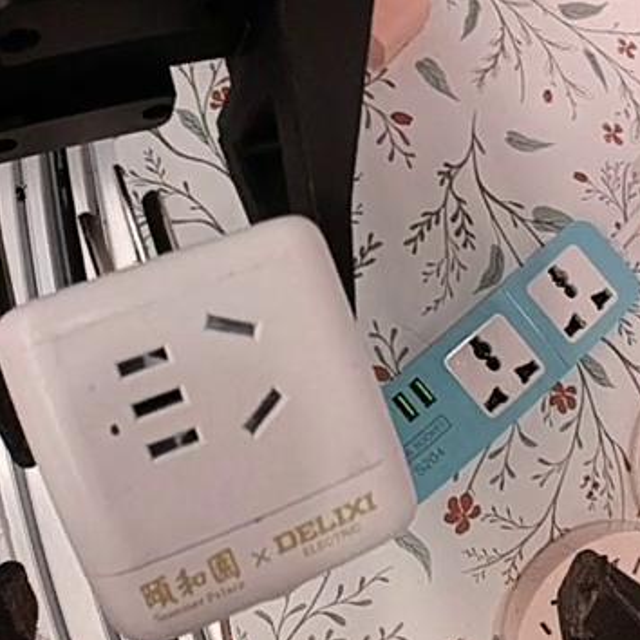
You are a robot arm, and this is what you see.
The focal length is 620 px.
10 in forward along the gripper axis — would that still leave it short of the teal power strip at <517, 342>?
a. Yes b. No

b

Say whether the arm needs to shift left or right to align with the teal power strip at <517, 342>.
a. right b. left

a

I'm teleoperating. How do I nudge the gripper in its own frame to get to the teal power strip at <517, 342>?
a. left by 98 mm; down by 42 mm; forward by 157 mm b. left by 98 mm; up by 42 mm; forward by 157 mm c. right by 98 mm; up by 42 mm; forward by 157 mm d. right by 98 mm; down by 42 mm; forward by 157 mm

d

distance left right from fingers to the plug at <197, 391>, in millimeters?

left by 15 mm

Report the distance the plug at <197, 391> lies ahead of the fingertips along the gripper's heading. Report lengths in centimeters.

1.2 cm

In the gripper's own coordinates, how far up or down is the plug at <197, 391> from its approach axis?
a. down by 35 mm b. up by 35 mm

b

